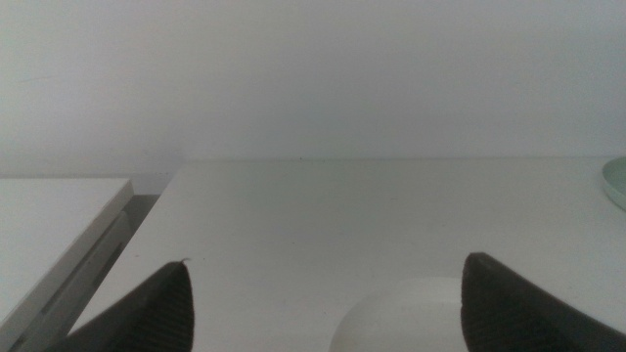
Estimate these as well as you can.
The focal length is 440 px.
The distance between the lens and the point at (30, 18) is 22in.
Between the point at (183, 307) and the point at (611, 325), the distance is 15in.
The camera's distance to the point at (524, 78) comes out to 23in.
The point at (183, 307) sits 4in from the camera.
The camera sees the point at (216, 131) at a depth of 25in.
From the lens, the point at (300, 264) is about 17in away.
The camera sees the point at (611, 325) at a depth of 14in.
